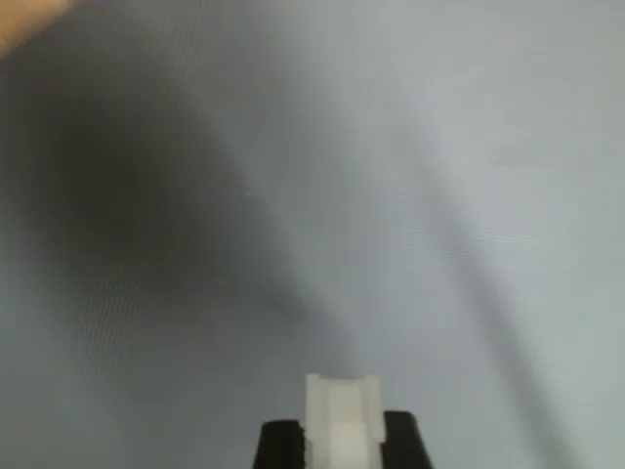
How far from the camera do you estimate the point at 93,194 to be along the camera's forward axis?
0.128m

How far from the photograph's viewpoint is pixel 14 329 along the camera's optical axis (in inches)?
5.44

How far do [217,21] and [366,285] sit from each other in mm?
68

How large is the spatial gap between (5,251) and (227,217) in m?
0.049

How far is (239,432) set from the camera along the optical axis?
6.11 inches

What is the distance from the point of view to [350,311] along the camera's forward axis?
5.73 inches

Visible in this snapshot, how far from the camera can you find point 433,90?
127 millimetres

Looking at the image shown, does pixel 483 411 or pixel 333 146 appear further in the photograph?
pixel 483 411

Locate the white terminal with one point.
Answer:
(341, 415)

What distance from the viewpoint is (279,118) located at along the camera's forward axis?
0.126 m

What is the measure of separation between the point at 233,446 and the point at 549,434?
0.285 feet

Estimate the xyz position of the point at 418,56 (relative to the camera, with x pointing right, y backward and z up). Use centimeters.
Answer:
(2.2, -12.4, 3.7)

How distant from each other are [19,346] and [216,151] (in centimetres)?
6.6

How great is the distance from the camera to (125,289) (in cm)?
13.7

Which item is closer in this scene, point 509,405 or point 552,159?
point 552,159

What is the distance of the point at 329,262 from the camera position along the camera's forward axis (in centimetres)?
14.0

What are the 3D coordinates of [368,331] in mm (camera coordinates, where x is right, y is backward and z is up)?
(14, -148, -24)
